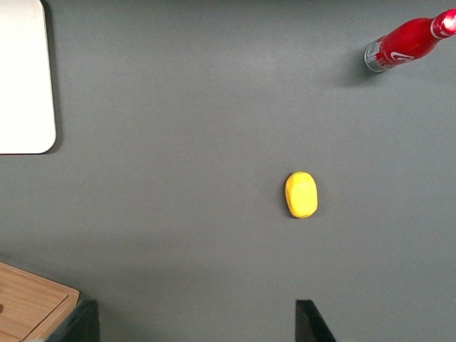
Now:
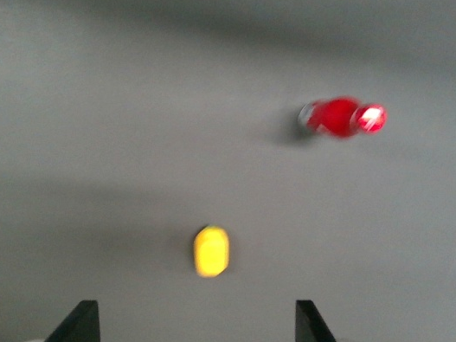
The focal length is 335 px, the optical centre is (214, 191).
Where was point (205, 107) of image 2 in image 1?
[278, 63]
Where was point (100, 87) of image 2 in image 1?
[184, 61]
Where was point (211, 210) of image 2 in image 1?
[296, 157]
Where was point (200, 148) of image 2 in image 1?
[278, 101]
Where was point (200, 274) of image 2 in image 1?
[294, 216]
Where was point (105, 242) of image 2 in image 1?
[204, 201]
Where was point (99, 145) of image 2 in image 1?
[189, 113]
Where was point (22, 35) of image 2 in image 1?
[113, 29]
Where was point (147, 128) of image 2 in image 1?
[229, 91]
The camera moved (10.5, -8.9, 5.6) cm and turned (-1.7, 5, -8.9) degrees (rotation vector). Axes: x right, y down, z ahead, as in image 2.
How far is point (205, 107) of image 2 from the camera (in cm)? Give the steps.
Match in image 1: (278, 63)
Lens distortion: small
With the camera's turn undone = (278, 63) rotated by (1.7, -5, 8.9) degrees = (268, 63)
Disparity in x = 268 - 205 = 63 px
Pixels from centre = 268 - 214 = 54 px
Depth = (focal length * move right - pixels from centre * move ahead) / disparity = (335 * 10.5 - 54 * 5.6) / 63 = (3517.5 - 302.4) / 63 = 3215.1 / 63 = 51.0 cm
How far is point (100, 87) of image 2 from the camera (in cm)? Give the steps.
Match in image 1: (184, 61)
Lens distortion: small
With the camera's turn undone = (184, 61) rotated by (1.7, -5, 8.9) degrees = (176, 43)
Disparity in x = 176 - 100 = 76 px
Pixels from centre = 176 - 214 = -38 px
Depth = (focal length * move right - pixels from centre * move ahead) / disparity = (335 * 10.5 - (-38) * 5.6) / 76 = (3517.5 - (-212.8)) / 76 = 3730.3 / 76 = 49.1 cm
